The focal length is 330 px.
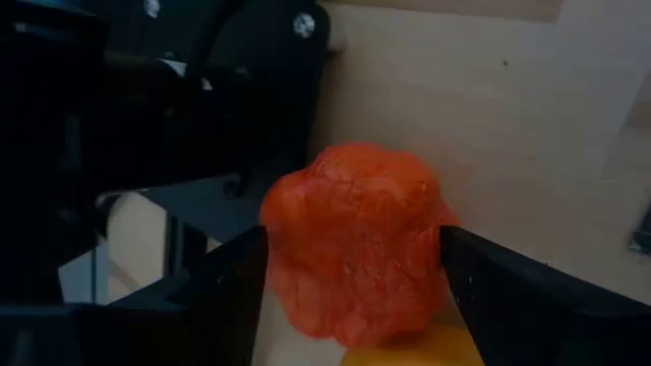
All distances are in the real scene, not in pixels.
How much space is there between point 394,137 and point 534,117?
2.15 inches

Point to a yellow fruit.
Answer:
[408, 357]

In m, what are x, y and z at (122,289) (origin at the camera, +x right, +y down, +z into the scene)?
(-0.212, 0.107, 0.337)

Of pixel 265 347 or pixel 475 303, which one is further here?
pixel 265 347

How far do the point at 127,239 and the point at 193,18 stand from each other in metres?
0.233

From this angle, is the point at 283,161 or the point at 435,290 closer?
the point at 435,290

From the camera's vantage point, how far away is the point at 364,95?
15.4 cm

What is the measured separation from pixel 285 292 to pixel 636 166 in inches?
4.91

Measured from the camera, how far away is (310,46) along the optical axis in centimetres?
14.2

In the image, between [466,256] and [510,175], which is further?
[510,175]

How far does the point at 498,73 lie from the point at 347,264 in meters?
0.091

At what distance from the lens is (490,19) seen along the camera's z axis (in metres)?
0.121

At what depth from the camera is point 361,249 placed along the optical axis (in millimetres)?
110

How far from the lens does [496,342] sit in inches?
3.09

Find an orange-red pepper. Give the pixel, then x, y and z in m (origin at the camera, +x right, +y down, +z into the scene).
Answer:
[350,253], at (0.008, 0.023, 0.111)

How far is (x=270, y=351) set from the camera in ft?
0.742

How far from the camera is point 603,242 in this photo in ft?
0.372

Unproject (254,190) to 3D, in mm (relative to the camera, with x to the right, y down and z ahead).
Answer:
(-37, 2, 165)

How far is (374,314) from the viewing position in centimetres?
11.2
